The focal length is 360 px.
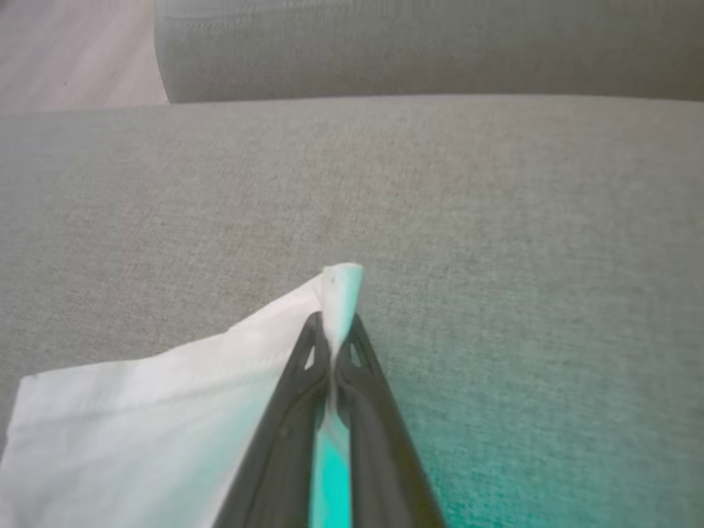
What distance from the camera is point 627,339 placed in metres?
0.108

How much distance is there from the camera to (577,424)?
0.319 feet

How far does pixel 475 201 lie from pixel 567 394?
0.246ft

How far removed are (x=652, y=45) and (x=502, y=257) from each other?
27.5cm

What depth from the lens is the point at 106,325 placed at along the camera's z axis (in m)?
0.136

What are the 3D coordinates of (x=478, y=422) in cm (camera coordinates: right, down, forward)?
(3.6, 4.5, 10.1)

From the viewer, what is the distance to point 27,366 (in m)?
0.131

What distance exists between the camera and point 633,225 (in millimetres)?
129

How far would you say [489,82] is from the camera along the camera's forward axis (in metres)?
0.314

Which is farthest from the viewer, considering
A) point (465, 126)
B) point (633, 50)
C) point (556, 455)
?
point (633, 50)

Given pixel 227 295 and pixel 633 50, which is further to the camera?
pixel 633 50

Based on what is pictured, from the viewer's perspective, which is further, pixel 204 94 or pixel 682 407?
pixel 204 94

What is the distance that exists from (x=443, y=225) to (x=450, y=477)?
8.5 centimetres

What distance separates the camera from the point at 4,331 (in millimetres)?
143

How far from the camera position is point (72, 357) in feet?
0.426

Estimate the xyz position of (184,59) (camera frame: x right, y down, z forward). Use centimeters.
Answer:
(-17.1, -20.9, 36.9)
